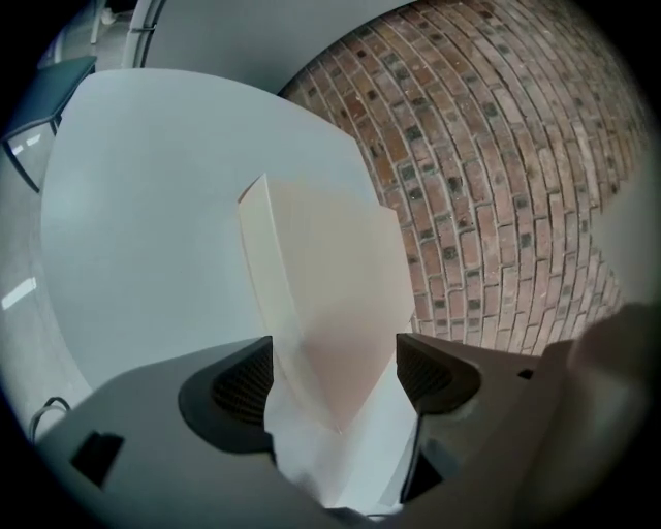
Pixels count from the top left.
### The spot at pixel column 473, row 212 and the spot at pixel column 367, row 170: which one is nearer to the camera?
spot at pixel column 473, row 212

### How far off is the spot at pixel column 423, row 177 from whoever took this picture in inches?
14.4

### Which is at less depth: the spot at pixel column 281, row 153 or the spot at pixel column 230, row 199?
spot at pixel column 230, row 199

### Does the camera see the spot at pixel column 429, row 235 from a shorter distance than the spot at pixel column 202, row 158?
No

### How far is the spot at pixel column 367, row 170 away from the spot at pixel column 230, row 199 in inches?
17.1

